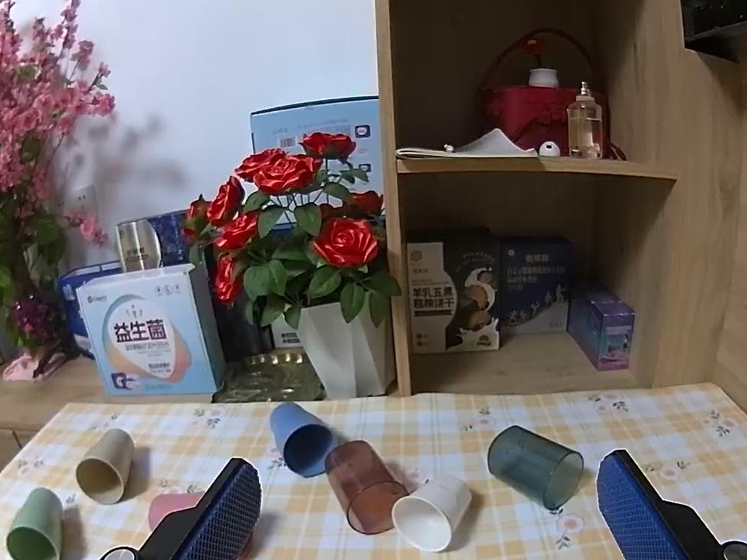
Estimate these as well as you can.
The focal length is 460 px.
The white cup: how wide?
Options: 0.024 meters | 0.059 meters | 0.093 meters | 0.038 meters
0.059 meters

